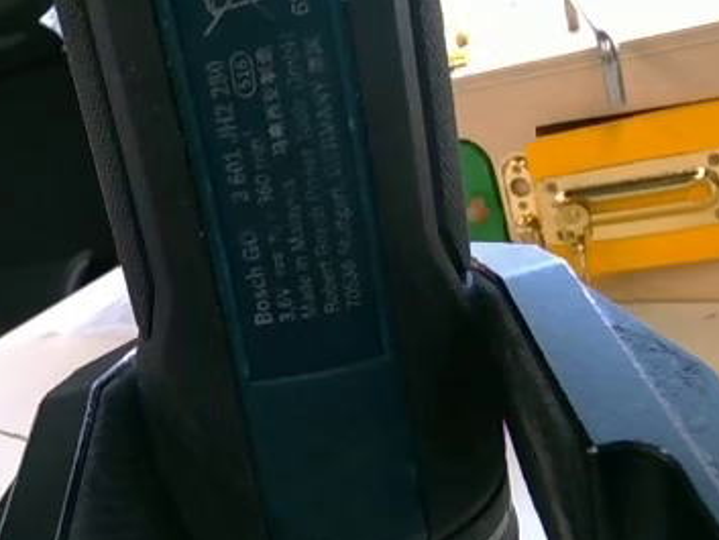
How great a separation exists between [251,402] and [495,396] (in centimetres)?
2.5

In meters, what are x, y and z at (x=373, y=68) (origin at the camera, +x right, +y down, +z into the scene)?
(0.001, -0.016, 0.065)

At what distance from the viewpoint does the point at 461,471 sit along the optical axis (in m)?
0.078

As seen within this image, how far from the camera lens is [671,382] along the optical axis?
0.066 m

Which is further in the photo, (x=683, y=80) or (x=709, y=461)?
(x=683, y=80)

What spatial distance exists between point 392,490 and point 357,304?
19 millimetres

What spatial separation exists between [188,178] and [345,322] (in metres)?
0.018

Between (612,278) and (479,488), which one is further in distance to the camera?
(612,278)

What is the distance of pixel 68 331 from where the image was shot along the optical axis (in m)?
0.529

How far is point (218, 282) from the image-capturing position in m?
0.066

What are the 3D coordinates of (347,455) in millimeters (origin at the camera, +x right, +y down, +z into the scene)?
(-1, 17, 73)

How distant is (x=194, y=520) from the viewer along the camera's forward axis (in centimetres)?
7.7

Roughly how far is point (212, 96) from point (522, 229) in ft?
0.998

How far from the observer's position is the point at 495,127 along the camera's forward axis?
0.351 m

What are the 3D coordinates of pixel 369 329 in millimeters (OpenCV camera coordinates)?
(1, 5, 70)

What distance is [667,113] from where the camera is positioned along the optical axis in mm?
333

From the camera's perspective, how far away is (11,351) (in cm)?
51.4

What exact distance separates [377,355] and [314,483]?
0.014 m

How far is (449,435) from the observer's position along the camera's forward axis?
7.6 centimetres

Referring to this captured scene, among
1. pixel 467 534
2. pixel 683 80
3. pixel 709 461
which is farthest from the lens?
pixel 683 80

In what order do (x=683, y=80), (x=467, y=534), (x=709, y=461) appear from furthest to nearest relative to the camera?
(x=683, y=80) → (x=467, y=534) → (x=709, y=461)
